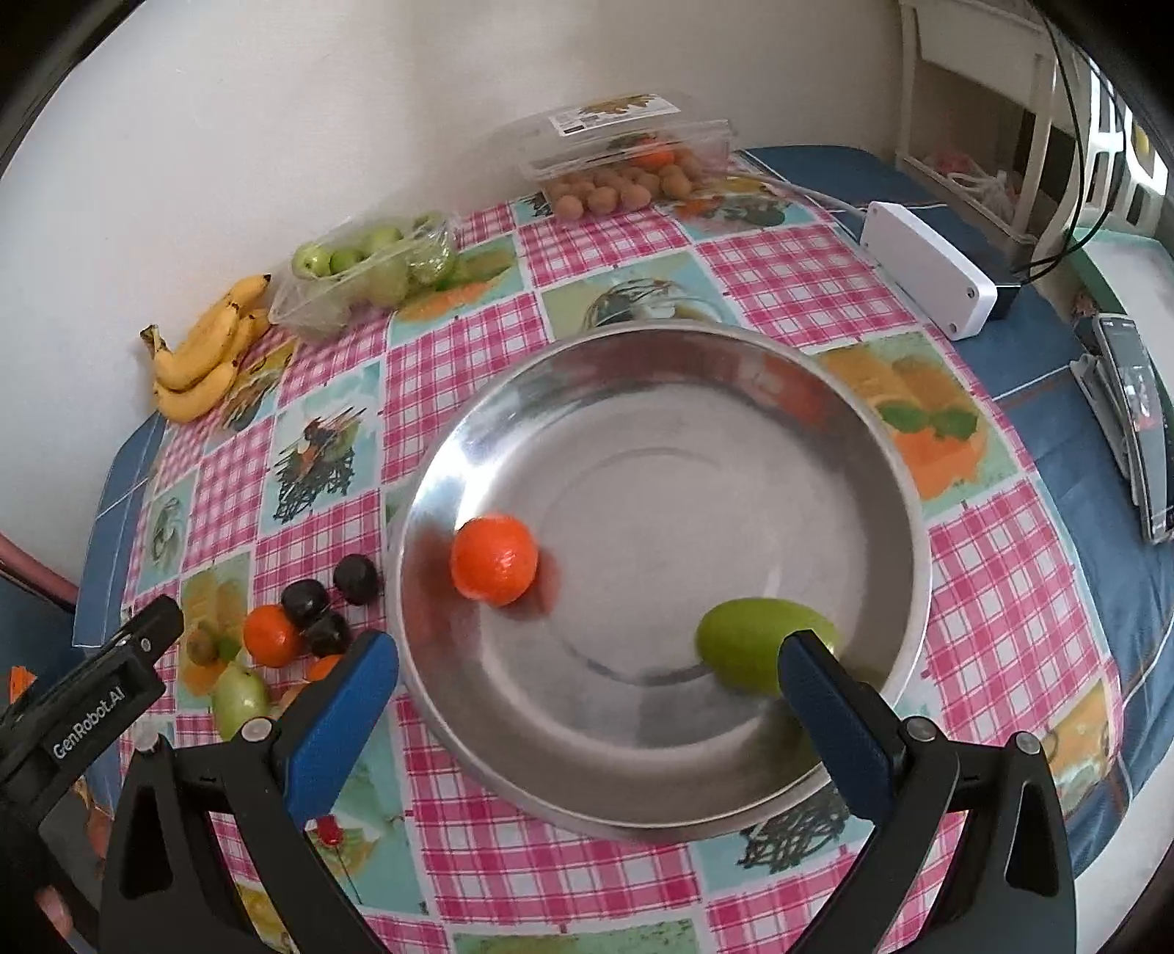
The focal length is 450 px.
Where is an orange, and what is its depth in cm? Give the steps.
Pixel: (494, 560)
Edge pixels: (494, 514), (494, 605)
Size in the image = 605 - 514 = 91 px
Real size ≈ 3.8 cm
Distance = focal length * real size / size in the image = 450 * 3.8 / 91 = 18.8 cm
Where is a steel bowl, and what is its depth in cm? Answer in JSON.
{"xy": [698, 506], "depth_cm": 20.3}
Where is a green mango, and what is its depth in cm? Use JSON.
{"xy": [764, 646], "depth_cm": 14.3}
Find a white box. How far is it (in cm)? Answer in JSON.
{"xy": [929, 268], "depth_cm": 20.2}
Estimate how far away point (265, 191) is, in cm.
29.5
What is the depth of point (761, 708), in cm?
15.8
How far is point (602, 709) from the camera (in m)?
0.17
